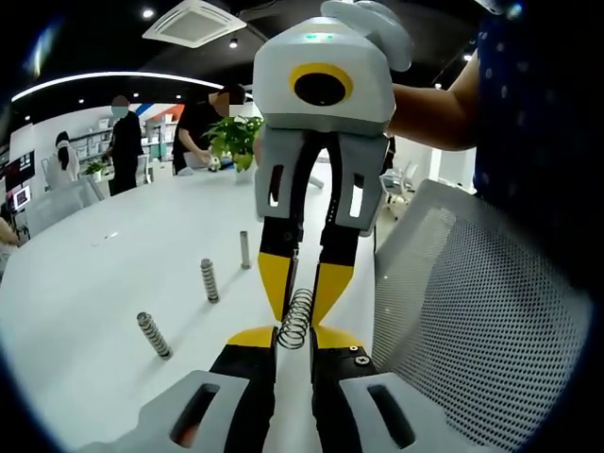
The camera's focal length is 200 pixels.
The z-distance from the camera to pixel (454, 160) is 3080 millimeters.
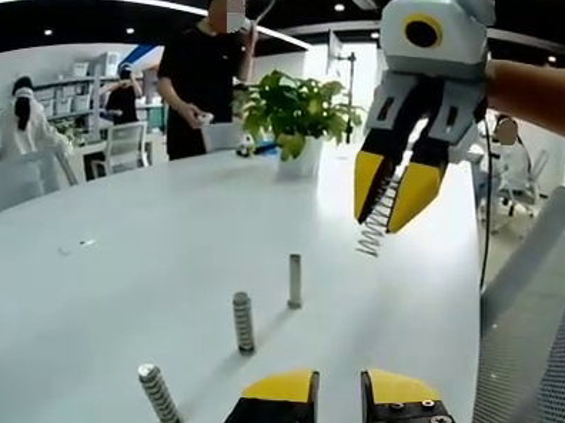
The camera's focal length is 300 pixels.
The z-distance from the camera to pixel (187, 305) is 305 millimeters.
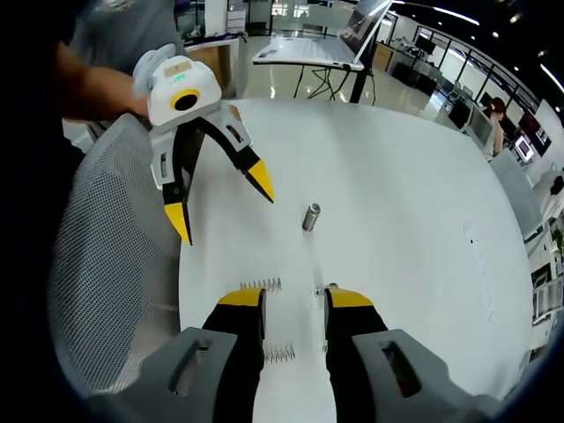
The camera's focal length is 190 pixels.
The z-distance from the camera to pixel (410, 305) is 211 millimeters.
